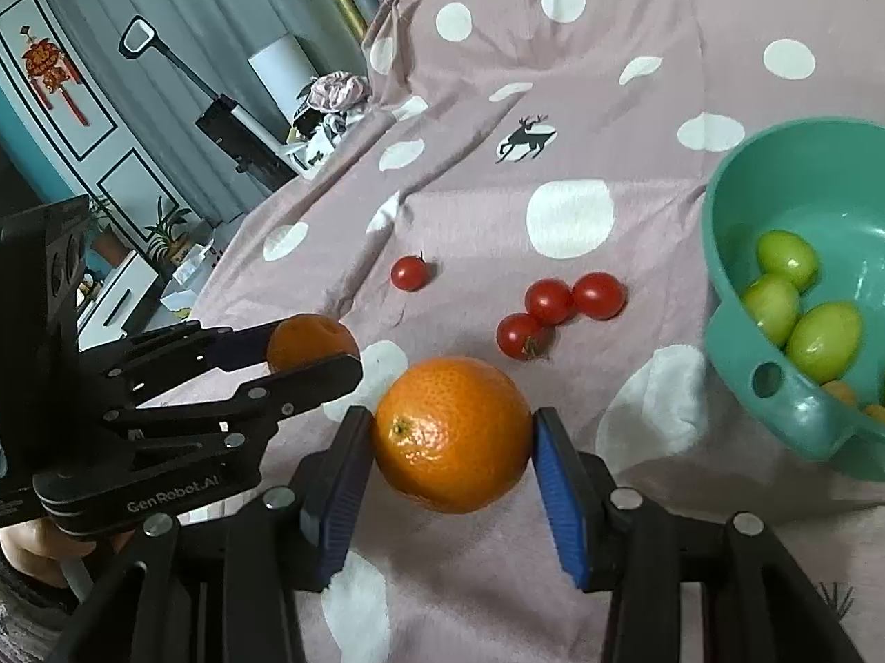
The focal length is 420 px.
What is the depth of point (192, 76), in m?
1.09
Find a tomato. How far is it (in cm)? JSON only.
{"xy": [601, 298], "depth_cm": 23.4}
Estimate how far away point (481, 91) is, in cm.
59.4
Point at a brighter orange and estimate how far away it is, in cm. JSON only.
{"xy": [452, 431], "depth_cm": 10.2}
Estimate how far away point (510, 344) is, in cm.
24.2
